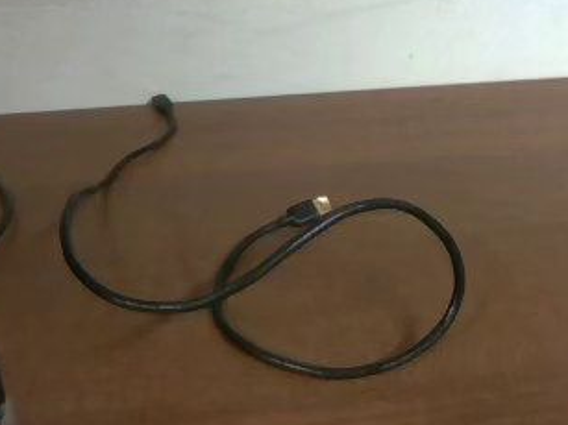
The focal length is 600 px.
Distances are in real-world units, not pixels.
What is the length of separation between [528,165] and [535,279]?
0.459 ft

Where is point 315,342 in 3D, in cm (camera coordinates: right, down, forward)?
(1.8, 7.1, 33.2)

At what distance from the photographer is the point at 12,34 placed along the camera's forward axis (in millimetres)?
580

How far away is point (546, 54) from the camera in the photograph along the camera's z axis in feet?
1.97

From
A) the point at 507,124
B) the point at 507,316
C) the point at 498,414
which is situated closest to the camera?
the point at 498,414

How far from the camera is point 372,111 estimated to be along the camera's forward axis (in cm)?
57.0

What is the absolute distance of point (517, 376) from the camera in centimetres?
30.3

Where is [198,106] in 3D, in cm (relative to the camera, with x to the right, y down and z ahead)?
(-8.6, -10.8, 60.8)

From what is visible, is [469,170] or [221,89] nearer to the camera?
[469,170]

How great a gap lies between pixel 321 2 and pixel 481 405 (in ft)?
1.34

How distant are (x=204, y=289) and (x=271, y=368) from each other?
0.259 ft

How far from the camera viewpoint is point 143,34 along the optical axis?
582 millimetres

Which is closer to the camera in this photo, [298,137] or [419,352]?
[419,352]

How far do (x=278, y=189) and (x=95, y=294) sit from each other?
158mm

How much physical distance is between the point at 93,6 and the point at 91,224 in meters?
0.24

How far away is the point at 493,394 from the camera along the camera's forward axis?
29.6 cm

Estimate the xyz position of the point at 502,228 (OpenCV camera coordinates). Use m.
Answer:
(0.149, 0.011, 0.406)

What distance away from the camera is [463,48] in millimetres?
595

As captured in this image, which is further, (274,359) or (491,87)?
(491,87)

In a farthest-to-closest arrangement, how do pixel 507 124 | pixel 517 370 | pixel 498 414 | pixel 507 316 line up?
pixel 507 124 > pixel 507 316 > pixel 517 370 > pixel 498 414

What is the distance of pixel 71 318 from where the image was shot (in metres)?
0.36

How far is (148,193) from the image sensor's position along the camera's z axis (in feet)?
1.55

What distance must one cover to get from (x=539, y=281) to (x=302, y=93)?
13.26 inches
